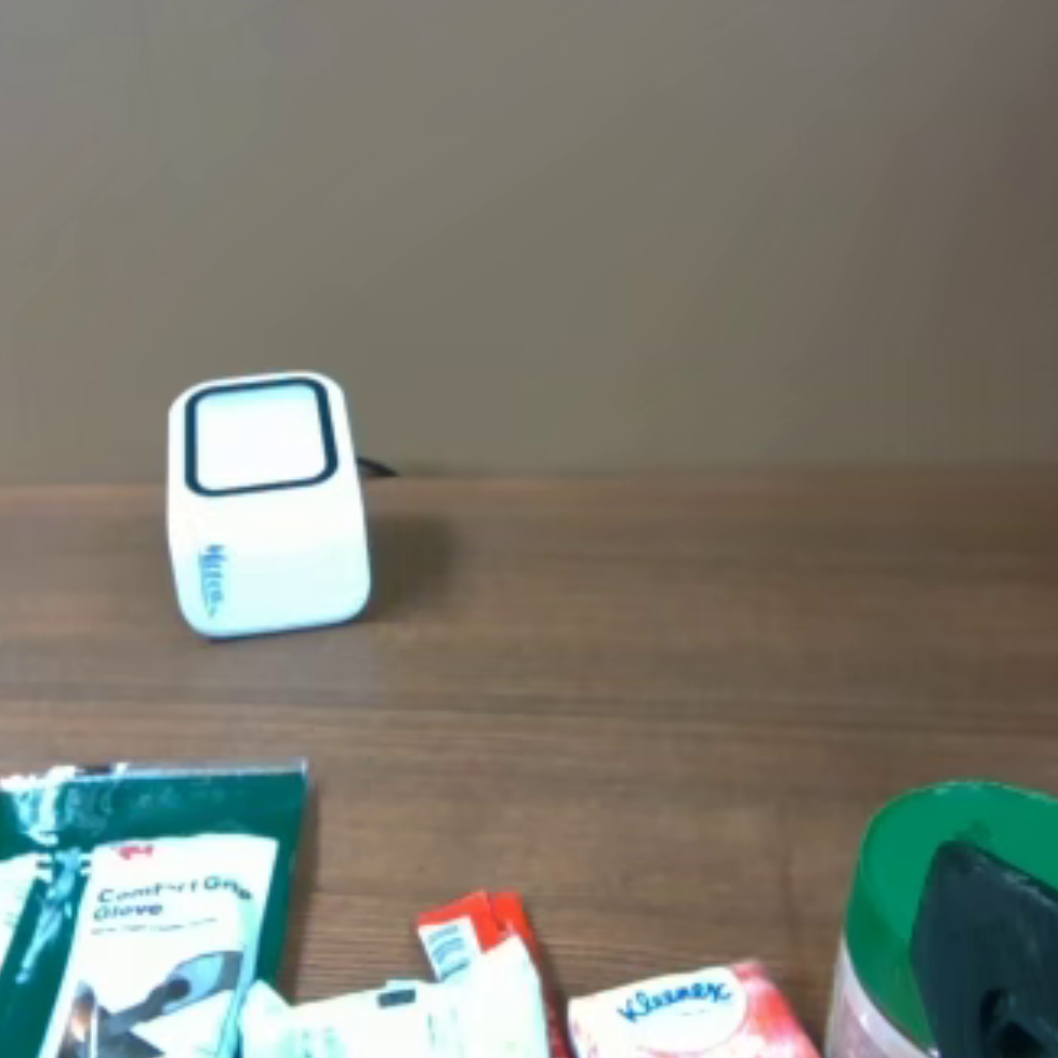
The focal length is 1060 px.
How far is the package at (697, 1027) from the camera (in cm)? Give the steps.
Real size: about 5.5 cm
Opposite edges: (572, 1027), (799, 1027)
Size in the image = 799 - 572 = 227 px
Distance from the camera = focal length * real size / size in the image = 1060 * 5.5 / 227 = 25.7 cm
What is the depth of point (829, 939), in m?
0.311
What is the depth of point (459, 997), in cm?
26.9
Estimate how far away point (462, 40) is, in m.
0.527
